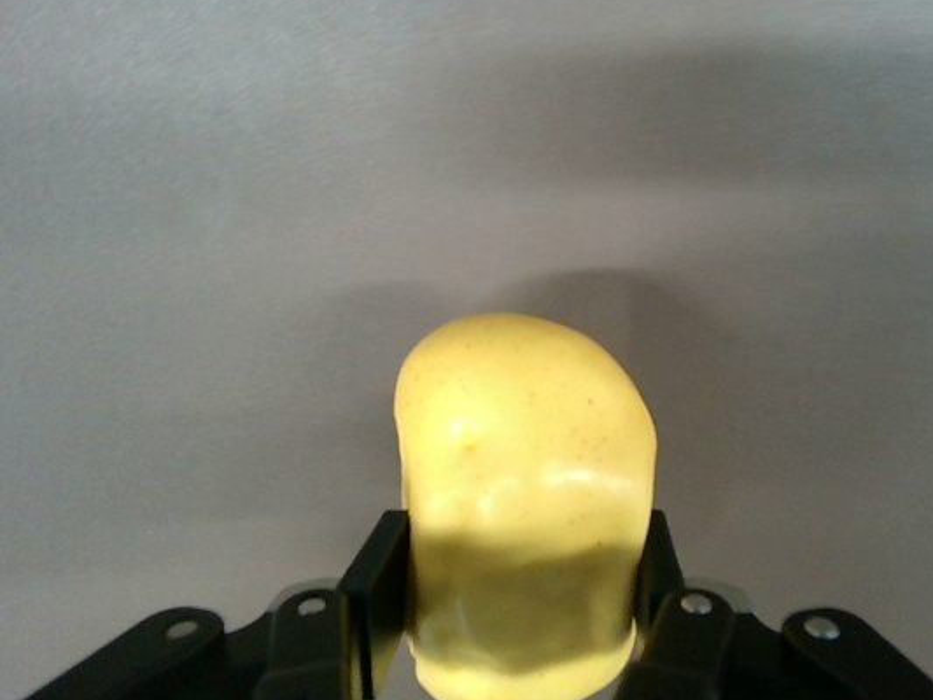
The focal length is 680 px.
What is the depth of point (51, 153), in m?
0.169
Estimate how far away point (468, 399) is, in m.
0.125
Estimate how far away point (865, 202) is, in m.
0.171
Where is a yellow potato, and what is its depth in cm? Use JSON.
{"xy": [527, 434], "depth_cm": 12.3}
